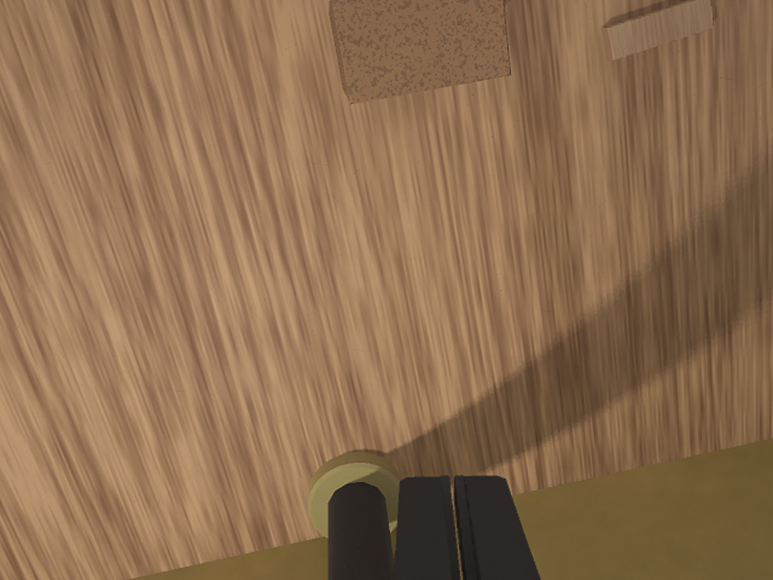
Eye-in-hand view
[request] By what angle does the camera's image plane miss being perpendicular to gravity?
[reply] About 20°.
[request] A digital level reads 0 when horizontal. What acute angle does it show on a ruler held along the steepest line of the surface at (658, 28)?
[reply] About 0°.
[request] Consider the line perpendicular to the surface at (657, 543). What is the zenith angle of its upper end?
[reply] About 90°.
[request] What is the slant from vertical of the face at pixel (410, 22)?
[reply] About 90°.
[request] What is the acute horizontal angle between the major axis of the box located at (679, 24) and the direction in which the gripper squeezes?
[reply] About 16°.
